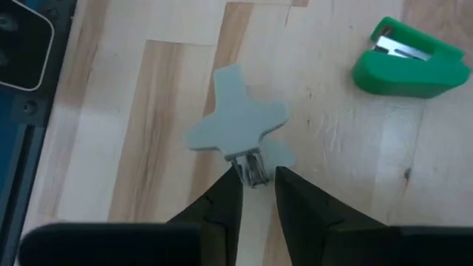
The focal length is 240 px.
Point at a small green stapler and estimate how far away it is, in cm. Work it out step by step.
Location: (412, 66)
Opposite edges: (369, 50), (452, 88)
Size in the image = sqrt((452 - 369)^2 + (88 - 50)^2) = 91 px
Real size ≈ 3.4 cm
Distance from the camera = focal length * real size / size in the image = 240 * 3.4 / 91 = 9.0 cm
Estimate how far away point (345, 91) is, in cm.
11.4
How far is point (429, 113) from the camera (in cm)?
10.6
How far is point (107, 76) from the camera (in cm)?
14.0
